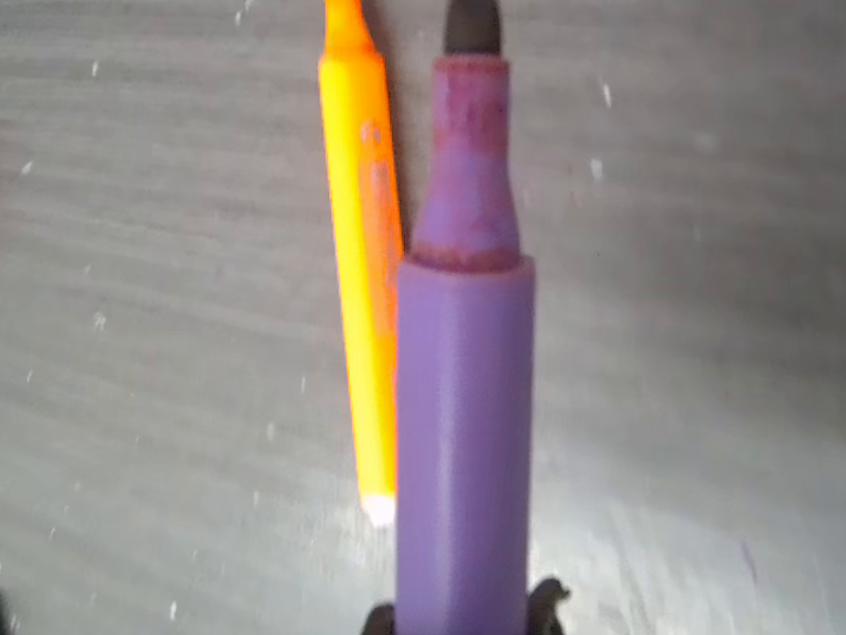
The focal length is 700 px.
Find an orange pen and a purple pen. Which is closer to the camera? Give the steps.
Orange pen: at (352, 66), depth ≈ 15.4 cm
Purple pen: at (463, 274), depth ≈ 6.6 cm
Compare the depths: 6.6 < 15.4
Closer to the camera: purple pen
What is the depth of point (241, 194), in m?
0.185
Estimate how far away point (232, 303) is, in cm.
18.9
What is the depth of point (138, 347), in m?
0.206
